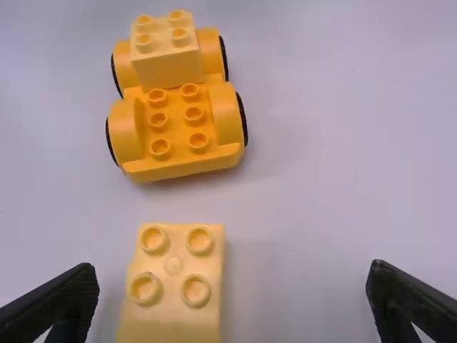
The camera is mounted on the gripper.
### Tell me the distance between the camera and the yellow block at column 172, row 301. [millimetres] No need to be exact. Return JSON.
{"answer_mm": 87}

### Does the yellow block at column 172, row 301 lie on the left-hand or right-hand side of the gripper? Return JSON.
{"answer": "left"}

